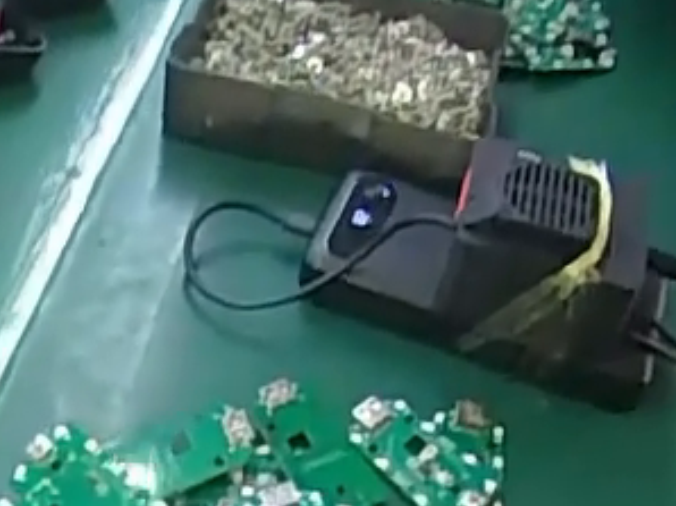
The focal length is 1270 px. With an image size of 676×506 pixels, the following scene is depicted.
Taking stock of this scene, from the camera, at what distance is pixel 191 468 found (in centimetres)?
48.3

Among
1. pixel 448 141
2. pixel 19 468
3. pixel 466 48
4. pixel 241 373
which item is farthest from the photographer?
pixel 466 48

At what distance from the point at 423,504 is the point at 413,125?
19.2cm

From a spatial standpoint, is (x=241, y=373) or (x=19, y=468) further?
(x=241, y=373)

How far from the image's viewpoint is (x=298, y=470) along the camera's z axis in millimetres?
487

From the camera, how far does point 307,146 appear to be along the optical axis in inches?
24.36

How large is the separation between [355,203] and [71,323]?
0.141 m

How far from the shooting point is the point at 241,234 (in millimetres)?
582

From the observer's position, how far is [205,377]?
521mm

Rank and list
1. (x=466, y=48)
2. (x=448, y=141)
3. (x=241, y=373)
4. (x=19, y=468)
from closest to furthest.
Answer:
1. (x=19, y=468)
2. (x=241, y=373)
3. (x=448, y=141)
4. (x=466, y=48)

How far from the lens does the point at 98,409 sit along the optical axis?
0.497m

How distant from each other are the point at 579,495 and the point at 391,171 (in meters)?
0.177

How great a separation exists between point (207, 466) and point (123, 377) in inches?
2.29

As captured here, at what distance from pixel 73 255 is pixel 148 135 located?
0.283 feet

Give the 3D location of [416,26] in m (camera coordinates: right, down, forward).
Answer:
(0.041, -0.121, 0.681)

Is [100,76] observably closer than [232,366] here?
No

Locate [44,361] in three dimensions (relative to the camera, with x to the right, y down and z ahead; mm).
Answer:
(-118, 44, 506)

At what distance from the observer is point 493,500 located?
49.8 cm

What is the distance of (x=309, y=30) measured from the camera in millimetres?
668

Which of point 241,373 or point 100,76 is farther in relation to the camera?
point 100,76

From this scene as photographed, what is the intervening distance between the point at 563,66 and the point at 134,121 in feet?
0.822

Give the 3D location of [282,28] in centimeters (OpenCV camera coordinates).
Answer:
(-2.9, -11.8, 66.7)

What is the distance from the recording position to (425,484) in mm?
502
